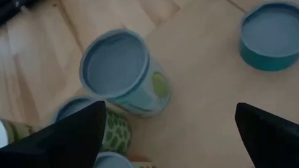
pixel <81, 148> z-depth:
8 cm
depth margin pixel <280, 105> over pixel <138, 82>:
4 cm
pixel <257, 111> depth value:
9 cm
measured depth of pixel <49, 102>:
35 cm
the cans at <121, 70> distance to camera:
19 cm
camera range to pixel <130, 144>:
24 cm
